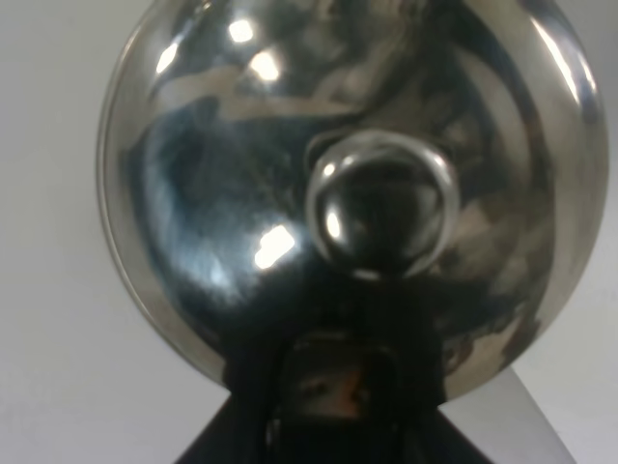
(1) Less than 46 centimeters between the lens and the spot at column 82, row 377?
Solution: Yep
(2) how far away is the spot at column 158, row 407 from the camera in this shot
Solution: 30.8 centimeters
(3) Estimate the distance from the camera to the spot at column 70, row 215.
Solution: 30.3 centimeters
